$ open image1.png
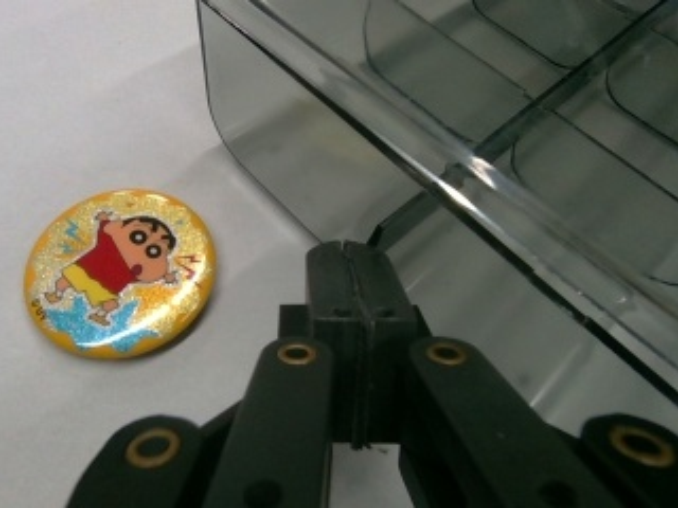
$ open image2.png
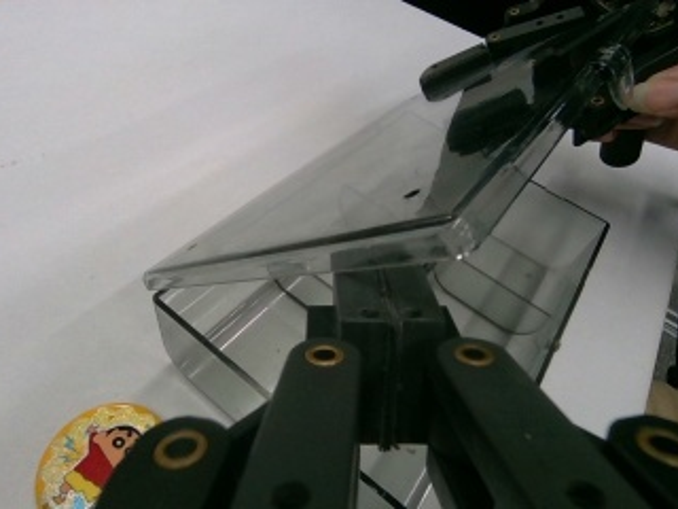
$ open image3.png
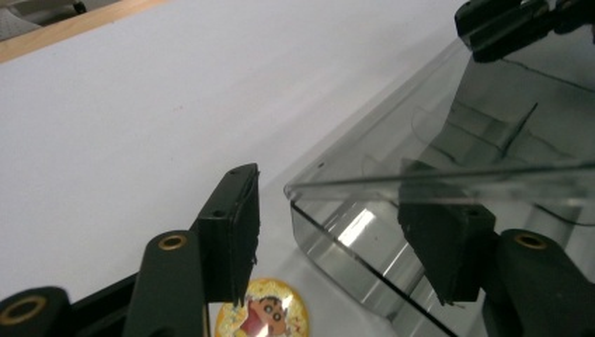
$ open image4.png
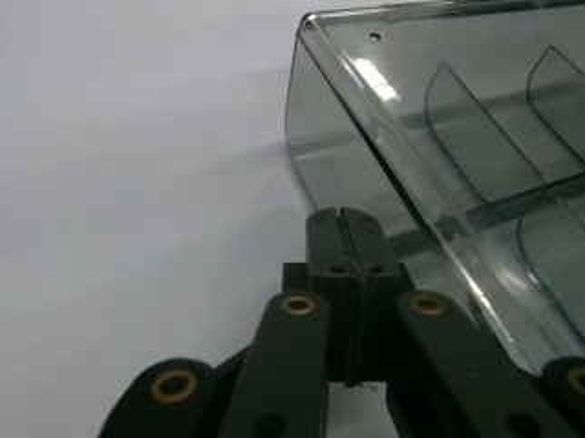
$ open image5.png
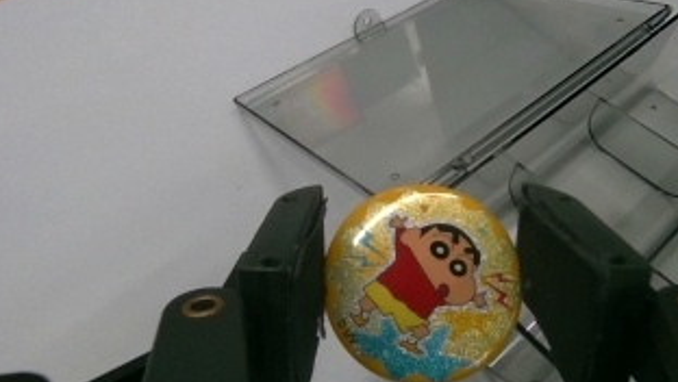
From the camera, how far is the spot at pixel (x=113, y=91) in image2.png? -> 29.8 centimetres
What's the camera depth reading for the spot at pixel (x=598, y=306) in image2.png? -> 25.7 centimetres
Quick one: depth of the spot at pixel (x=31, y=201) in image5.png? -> 21.7 centimetres
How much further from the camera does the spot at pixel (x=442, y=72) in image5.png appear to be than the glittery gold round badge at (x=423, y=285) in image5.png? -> 16.4 centimetres
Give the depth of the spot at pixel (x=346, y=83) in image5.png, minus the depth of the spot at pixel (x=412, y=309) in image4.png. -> 18.3 centimetres
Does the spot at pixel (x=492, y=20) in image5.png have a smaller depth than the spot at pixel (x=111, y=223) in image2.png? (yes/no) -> no
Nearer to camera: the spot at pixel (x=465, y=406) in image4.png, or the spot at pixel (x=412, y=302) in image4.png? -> the spot at pixel (x=465, y=406) in image4.png
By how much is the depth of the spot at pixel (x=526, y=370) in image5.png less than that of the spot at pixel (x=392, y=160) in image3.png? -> 4.6 centimetres
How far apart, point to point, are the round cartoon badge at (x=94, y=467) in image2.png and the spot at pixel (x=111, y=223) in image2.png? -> 12.0 centimetres
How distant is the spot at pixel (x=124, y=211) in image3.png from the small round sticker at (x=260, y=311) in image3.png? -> 10.6 centimetres
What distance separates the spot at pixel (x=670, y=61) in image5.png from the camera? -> 25.3 centimetres
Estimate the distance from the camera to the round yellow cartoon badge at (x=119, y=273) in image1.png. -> 10.2 centimetres
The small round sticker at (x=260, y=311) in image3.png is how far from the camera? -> 14.6 centimetres
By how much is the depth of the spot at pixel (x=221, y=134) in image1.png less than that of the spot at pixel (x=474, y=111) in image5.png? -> 11.4 centimetres
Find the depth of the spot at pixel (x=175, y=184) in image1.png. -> 12.2 centimetres
